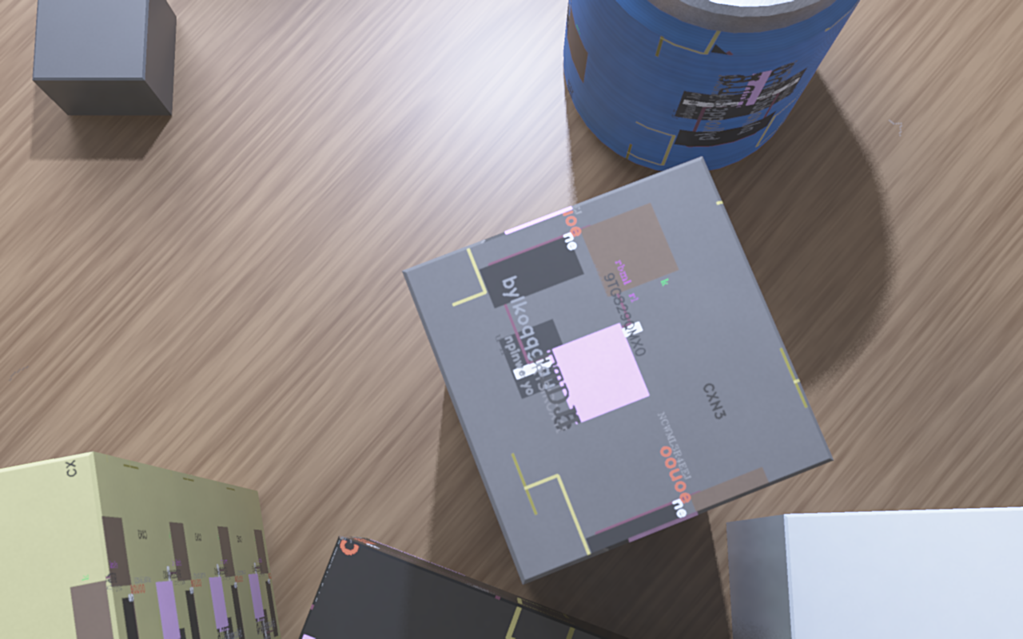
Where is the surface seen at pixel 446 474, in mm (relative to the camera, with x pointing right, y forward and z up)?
(-23, 460, -54)

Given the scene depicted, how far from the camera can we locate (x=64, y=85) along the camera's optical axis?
1.477 ft

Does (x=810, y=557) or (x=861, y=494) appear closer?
(x=810, y=557)

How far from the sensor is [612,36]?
0.386 m

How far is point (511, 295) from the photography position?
0.280 metres

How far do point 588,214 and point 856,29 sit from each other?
24.8 cm

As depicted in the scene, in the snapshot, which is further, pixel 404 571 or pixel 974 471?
pixel 974 471

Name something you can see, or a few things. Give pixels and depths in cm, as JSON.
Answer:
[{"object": "box", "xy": [614, 369], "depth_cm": 27.7}]

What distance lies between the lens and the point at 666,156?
1.496 feet

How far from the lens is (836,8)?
1.181ft

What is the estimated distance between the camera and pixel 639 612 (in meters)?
0.452

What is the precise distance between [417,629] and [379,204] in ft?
0.542

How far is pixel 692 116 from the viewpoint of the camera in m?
0.412

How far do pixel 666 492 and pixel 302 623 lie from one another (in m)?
0.217

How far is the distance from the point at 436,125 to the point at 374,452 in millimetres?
121

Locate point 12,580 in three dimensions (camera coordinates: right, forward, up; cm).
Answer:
(-10.3, 27.3, -5.4)

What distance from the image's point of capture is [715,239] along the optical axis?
0.926ft
